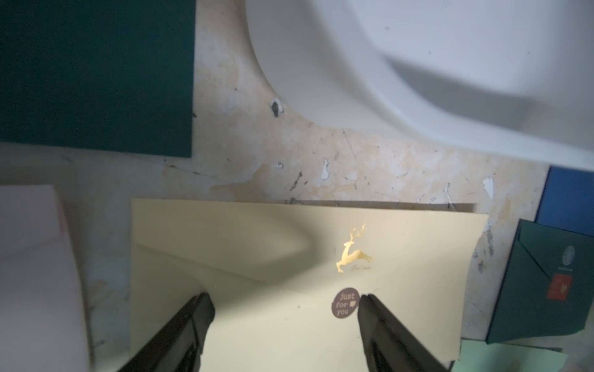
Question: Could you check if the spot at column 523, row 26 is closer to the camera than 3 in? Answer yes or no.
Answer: no

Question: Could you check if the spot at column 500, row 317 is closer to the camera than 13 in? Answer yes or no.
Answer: yes

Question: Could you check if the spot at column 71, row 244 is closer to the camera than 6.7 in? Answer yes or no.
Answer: yes

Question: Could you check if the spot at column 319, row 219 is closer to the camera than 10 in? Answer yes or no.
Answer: yes

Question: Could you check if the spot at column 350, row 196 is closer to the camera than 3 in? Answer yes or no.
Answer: no

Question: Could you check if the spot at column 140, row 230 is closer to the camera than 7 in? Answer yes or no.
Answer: yes

